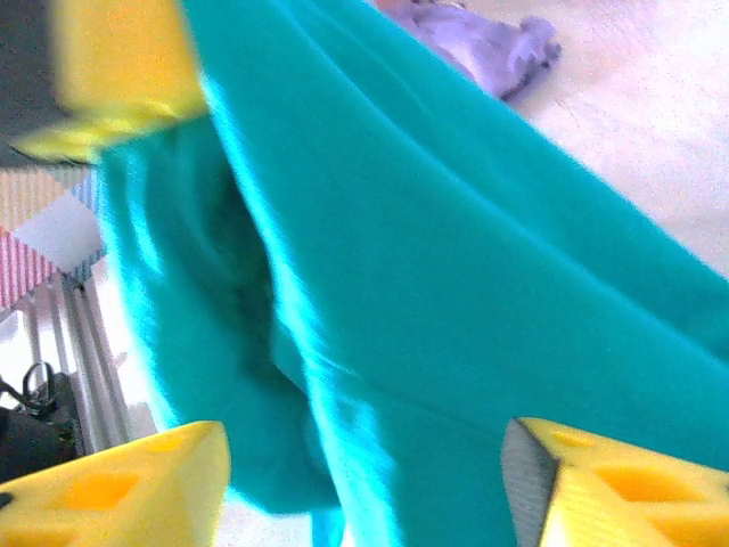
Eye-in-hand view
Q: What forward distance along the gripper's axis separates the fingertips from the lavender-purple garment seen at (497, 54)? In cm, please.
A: 42.2 cm
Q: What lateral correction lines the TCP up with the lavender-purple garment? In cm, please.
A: 13.2 cm to the right
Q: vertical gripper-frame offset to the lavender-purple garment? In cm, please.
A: 7.4 cm up
